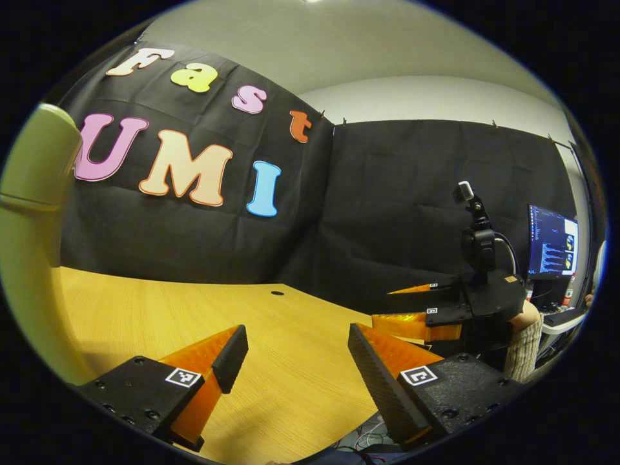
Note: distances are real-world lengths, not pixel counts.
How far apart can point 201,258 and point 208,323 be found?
353 millimetres

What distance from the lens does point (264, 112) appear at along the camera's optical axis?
869 mm

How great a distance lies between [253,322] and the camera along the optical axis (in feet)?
1.451

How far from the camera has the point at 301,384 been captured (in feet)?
0.747

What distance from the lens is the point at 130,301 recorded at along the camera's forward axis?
1.065 feet

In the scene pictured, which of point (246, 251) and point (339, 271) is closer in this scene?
point (246, 251)

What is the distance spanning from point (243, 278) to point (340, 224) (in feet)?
1.948

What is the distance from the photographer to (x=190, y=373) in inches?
2.32

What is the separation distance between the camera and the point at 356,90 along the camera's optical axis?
1.543 metres

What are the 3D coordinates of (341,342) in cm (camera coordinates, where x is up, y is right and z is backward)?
(-28.2, 7.4, -39.9)

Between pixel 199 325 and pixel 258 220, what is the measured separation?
22.81 inches

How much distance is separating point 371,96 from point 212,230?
1.854 metres

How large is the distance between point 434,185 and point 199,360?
3.721 feet

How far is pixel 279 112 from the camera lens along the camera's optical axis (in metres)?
0.944

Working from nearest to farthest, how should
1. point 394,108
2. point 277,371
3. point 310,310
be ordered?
point 277,371, point 310,310, point 394,108

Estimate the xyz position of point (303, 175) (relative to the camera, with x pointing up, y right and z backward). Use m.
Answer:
(0.345, -0.034, -1.050)

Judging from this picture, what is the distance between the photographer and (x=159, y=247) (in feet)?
1.773

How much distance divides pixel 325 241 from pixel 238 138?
2.425ft

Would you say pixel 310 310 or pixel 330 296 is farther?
pixel 330 296

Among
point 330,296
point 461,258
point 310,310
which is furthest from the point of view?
point 330,296

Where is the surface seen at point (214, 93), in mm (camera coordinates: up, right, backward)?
(713, -417, -643)

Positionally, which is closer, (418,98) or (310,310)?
(310,310)

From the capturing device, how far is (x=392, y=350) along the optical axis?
0.307ft
